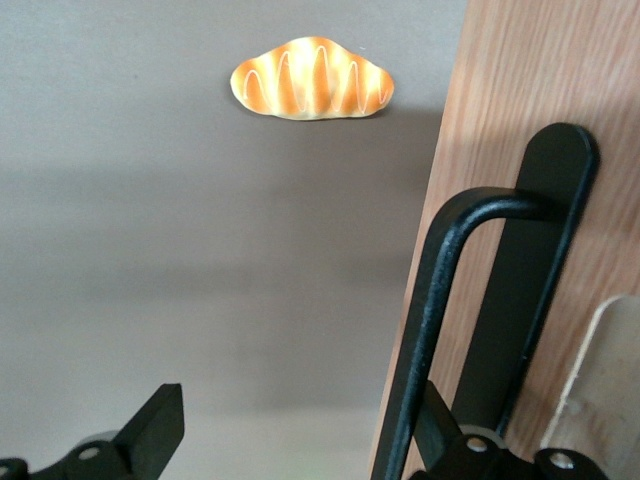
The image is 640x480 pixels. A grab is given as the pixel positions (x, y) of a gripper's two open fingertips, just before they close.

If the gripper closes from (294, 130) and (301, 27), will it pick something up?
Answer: Yes

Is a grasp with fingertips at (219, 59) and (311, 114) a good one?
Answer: No

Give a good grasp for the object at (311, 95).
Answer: [[312, 26], [313, 131]]

